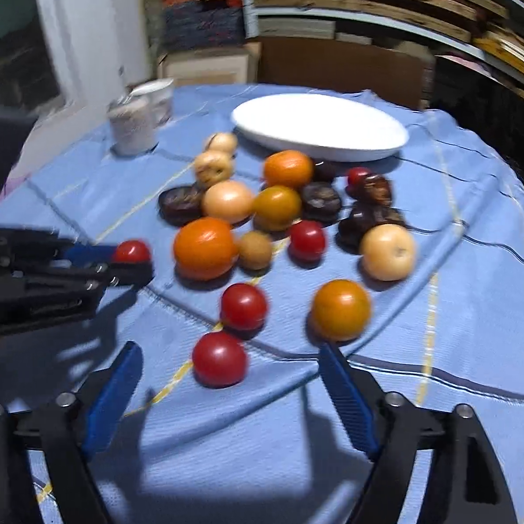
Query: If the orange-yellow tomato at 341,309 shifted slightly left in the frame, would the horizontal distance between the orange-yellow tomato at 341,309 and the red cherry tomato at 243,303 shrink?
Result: yes
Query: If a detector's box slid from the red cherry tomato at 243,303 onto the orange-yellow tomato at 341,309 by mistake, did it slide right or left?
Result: right
